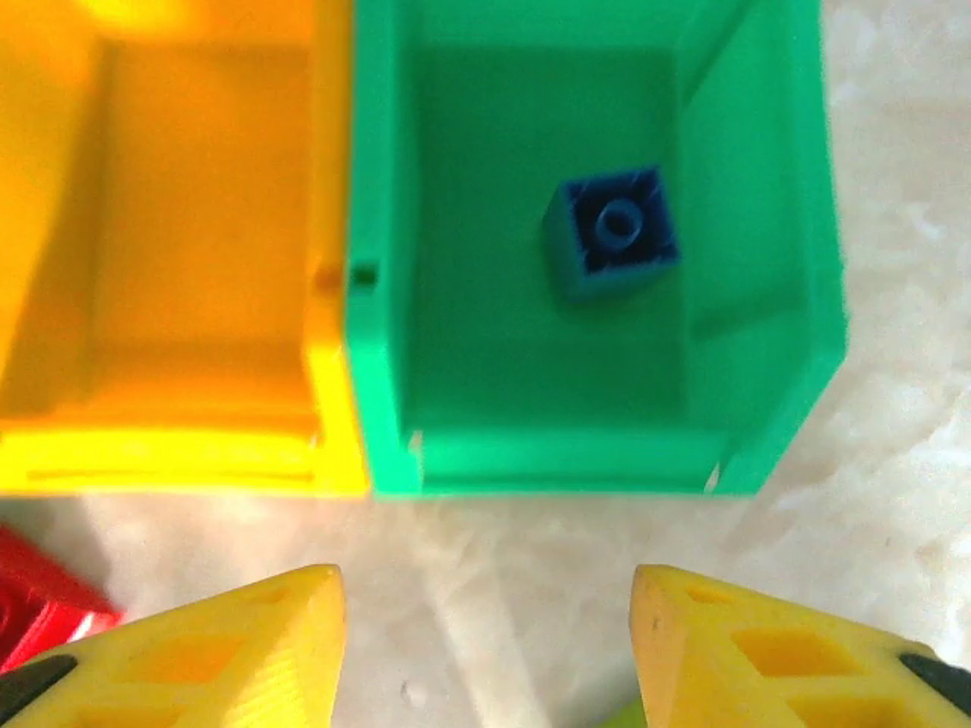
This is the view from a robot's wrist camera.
Going straight to the red lego near (38, 599) from the blue brick near (612, 231), does the wrist move toward the image's left or right side? left
Sweeping your gaze from the left side of the picture, which of the red lego near (38, 599) or the blue brick near (612, 231) would you notice later? the blue brick
